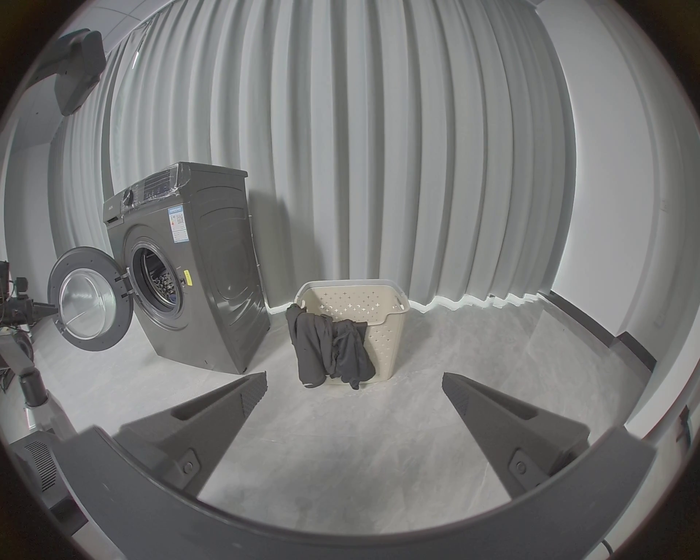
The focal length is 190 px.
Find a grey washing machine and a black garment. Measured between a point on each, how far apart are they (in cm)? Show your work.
Grey washing machine: at (195, 318), depth ≈ 57.6 cm
Black garment: at (329, 349), depth ≈ 54.1 cm
Offset in the image plane ≈ 52.0 cm
Depth offset = 57.6 - 54.1 = 3.5 cm
Distance = √(offset in the image plane² + depth offset²) = √(52.0² + 3.5²) = 52.1 cm
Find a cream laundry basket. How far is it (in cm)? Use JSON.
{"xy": [377, 304], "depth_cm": 81.8}
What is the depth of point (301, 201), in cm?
96.3
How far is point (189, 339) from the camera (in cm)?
62.6
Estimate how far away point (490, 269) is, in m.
1.097
